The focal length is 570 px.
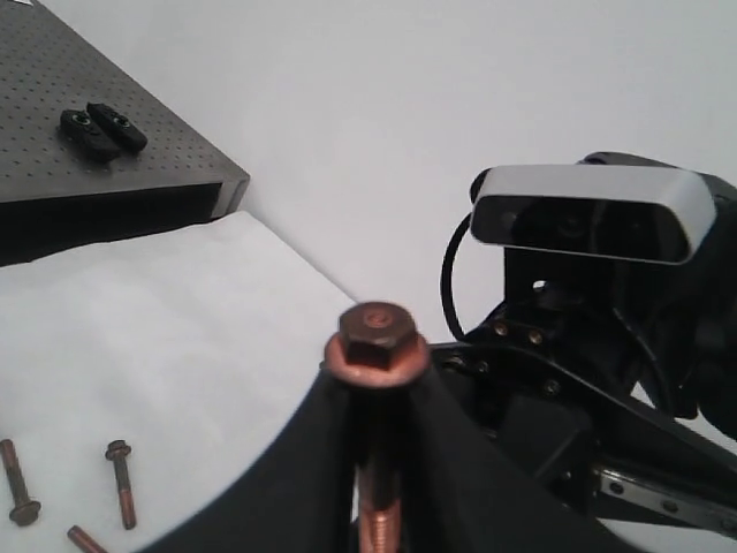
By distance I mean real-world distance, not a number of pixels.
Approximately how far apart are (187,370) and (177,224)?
1.057 feet

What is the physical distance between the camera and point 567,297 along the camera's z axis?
226 mm

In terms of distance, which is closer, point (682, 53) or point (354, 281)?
point (682, 53)

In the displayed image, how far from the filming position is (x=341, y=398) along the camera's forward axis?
3.87 inches

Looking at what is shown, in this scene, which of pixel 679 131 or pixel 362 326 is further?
pixel 679 131

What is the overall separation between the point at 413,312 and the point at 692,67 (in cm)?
47.7

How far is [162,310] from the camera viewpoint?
2.225 feet

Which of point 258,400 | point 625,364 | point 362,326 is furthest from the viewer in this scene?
point 258,400

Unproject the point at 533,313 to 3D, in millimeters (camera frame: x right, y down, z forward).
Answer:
(65, 25, 226)

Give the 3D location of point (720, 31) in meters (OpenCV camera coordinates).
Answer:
(0.382, -0.240, 0.624)

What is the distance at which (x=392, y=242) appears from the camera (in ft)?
2.850

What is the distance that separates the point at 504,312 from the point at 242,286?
1.997 feet

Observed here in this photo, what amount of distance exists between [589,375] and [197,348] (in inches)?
21.42

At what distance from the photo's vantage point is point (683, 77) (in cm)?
64.9

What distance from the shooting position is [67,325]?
0.589 m

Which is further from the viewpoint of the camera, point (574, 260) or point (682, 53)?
point (682, 53)

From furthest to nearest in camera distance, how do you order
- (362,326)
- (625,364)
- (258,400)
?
(258,400) → (625,364) → (362,326)

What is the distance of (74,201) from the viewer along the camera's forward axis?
27.05 inches

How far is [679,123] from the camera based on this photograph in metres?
0.659

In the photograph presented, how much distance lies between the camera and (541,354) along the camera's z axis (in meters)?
0.199

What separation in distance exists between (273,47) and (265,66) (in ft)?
0.107

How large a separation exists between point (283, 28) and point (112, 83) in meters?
0.337

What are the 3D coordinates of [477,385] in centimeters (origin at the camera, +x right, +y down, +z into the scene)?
(4.0, 4.9, 21.1)
